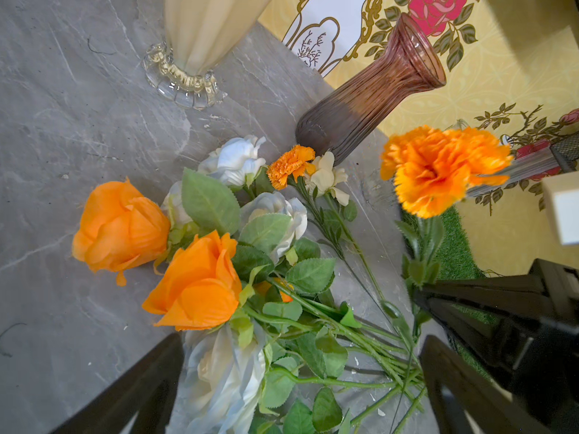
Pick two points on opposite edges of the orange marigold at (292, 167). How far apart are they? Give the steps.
Real size ≈ 3.6 cm
Edge pixels: (285, 152), (297, 176)
Size in pixels = √((297 - 285)² + (176 - 152)²) = 27 px
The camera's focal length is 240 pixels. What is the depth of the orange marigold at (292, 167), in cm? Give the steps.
Depth = focal length × real size / size in pixels = 240 × 3.6 / 27 = 32.0 cm
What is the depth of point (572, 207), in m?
0.127
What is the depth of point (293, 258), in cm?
24.5
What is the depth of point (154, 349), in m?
0.083
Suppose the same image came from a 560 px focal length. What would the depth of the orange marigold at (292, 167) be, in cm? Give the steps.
Depth = focal length × real size / size in pixels = 560 × 3.6 / 27 = 74.7 cm
